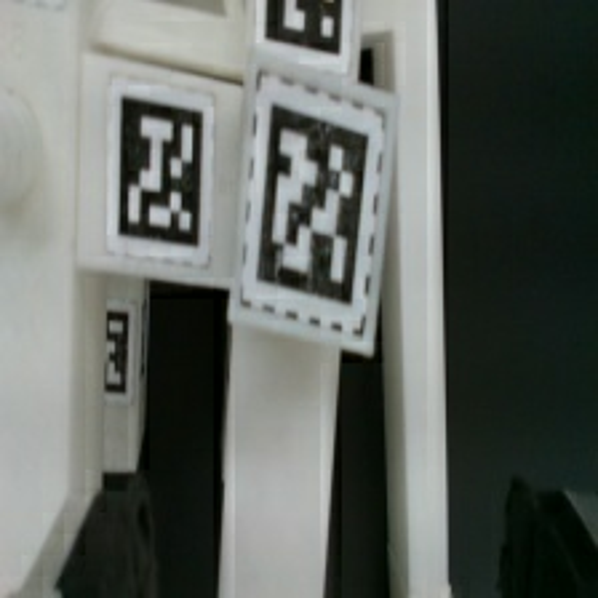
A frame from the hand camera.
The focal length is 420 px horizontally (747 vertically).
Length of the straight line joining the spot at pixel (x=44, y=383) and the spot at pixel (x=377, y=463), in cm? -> Looks like 16.7 cm.
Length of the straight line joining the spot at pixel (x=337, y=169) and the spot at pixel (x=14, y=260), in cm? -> Looks like 8.6 cm.
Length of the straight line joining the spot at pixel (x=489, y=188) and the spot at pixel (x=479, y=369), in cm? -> Looks like 5.7 cm.
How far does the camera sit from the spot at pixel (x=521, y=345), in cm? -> 23.8 cm from the camera.
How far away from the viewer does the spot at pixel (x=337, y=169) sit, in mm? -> The spot at pixel (x=337, y=169) sits about 87 mm away.
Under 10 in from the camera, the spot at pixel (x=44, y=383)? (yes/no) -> Yes
